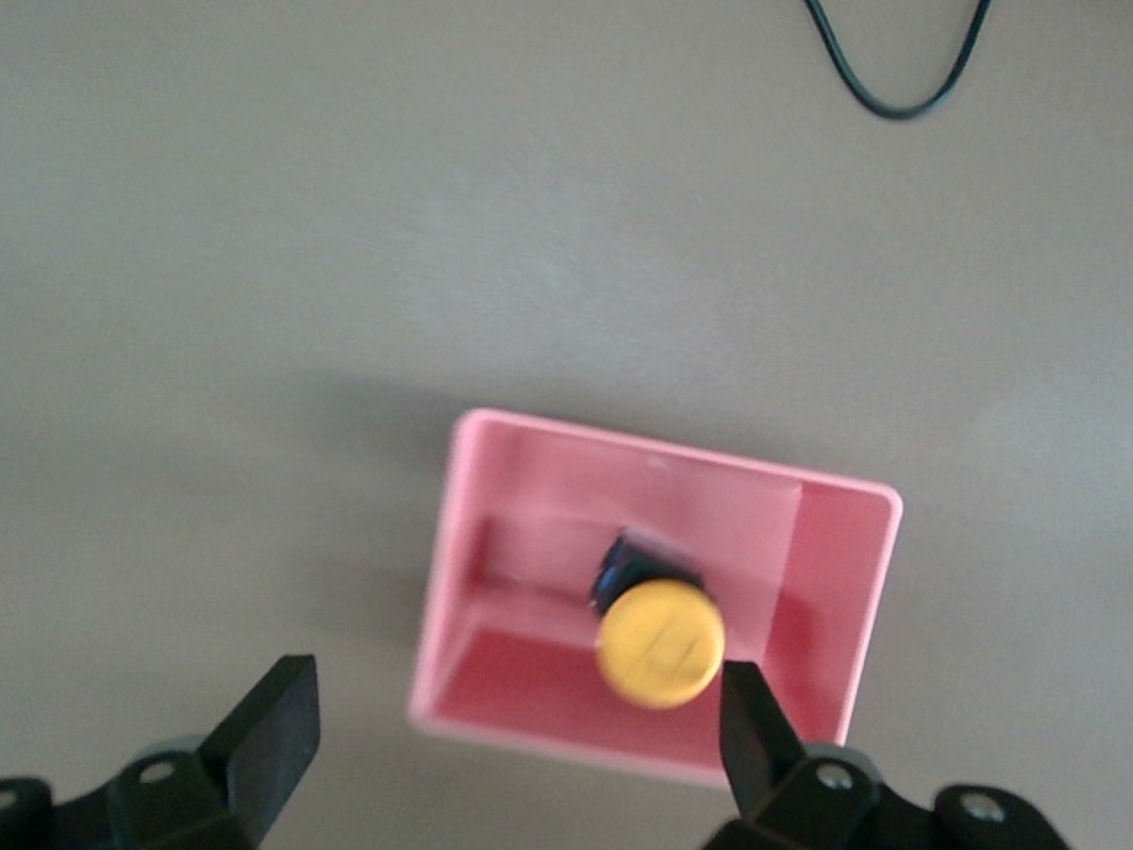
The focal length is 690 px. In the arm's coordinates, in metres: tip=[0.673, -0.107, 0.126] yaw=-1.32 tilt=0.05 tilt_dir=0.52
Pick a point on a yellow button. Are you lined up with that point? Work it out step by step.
Yellow button: at (662, 629)
Spot straight below the gripper: (547, 548)
Offset right in the image ≈ 0.039 m
Offset up in the image ≈ -0.006 m
Image right, in the arm's axes = (cos(yaw), sin(yaw)) = (cos(-1.32), sin(-1.32)) = (0.248, -0.969)
Image up, in the arm's axes = (-sin(yaw), cos(yaw)) = (0.969, 0.248)
Move = offset right · image right + offset up · image up = 0.039 · (0.248, -0.969) + (-0.006) · (0.969, 0.248) = (0.004, -0.039) m
Target = tip + move = (0.673, -0.107) + (0.004, -0.039) = (0.677, -0.146) m
Length of the move = √(0.004² + (-0.039)²) = 0.039 m
Lined up (within 0.02 m)? 0.039 ≥ 0.02, so no
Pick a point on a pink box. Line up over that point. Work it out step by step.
Pink box: at (788, 544)
Spot straight below the gripper: (547, 548)
Offset right in the image ≈ 0.103 m
Offset up in the image ≈ 0.002 m
Image right, in the arm's axes = (cos(yaw), sin(yaw)) = (cos(-1.32), sin(-1.32)) = (0.248, -0.969)
Image up, in the arm's axes = (-sin(yaw), cos(yaw)) = (0.969, 0.248)
Move = offset right · image right + offset up · image up = 0.103 · (0.248, -0.969) + 0.002 · (0.969, 0.248) = (0.027, -0.099) m
Target = tip + move = (0.673, -0.107) + (0.027, -0.099) = (0.700, -0.206) m
Length of the move = √(0.027² + (-0.099)²) = 0.103 m
Lined up before the move (within 0.02 m)? 0.103 ≥ 0.02, so no
